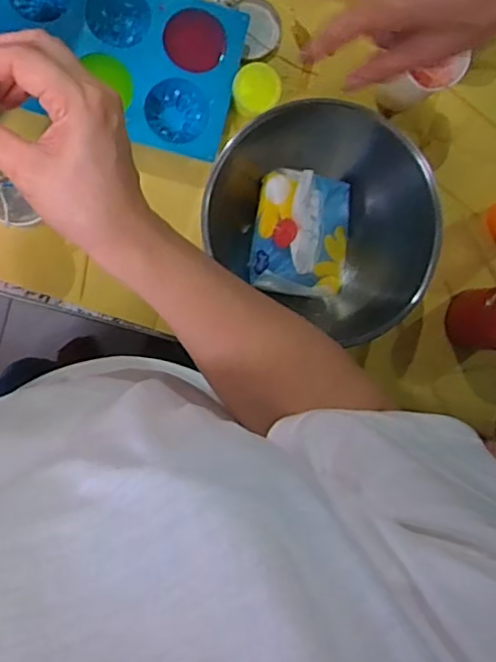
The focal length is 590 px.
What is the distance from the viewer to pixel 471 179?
70.1 centimetres

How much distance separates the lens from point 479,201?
2.315ft

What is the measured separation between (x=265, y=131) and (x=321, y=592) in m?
0.465

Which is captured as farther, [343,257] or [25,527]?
[343,257]

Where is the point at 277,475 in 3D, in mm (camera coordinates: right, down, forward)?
(11, 62, 257)

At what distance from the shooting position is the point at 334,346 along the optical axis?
36.5 cm

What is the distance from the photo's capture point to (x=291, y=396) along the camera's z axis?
13.99 inches

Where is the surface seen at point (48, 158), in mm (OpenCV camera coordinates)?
(-105, -90, 295)

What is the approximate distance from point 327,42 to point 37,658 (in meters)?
0.365

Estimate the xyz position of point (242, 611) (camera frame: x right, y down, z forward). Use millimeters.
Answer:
(-3, 96, 205)

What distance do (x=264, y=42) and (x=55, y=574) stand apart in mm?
590

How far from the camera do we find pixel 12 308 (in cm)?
122.4

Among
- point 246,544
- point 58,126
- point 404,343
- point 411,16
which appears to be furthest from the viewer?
point 404,343

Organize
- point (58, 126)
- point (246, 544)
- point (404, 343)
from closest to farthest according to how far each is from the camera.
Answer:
point (246, 544) < point (58, 126) < point (404, 343)

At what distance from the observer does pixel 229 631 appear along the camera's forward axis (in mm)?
201

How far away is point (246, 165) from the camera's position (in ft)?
2.005

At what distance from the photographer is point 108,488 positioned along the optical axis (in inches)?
9.97

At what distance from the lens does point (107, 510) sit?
243 mm

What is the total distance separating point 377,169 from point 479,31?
0.951 feet

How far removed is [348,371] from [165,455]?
6.14 inches

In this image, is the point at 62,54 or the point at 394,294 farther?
the point at 394,294

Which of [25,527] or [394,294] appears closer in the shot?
[25,527]

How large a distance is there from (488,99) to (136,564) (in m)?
0.683
